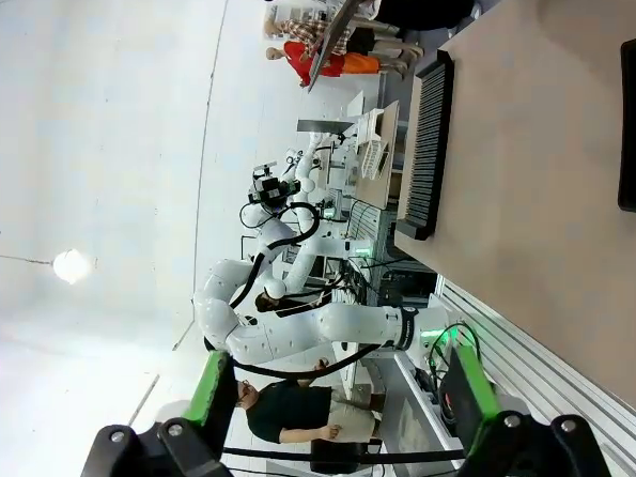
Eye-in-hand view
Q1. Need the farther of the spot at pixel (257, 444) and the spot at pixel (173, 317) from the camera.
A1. the spot at pixel (173, 317)

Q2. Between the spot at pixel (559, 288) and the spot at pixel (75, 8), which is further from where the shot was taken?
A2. the spot at pixel (75, 8)

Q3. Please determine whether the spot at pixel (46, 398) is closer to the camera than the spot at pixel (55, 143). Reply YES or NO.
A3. YES

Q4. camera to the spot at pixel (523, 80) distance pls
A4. 0.55 m

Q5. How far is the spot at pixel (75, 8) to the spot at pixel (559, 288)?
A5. 6.55 m

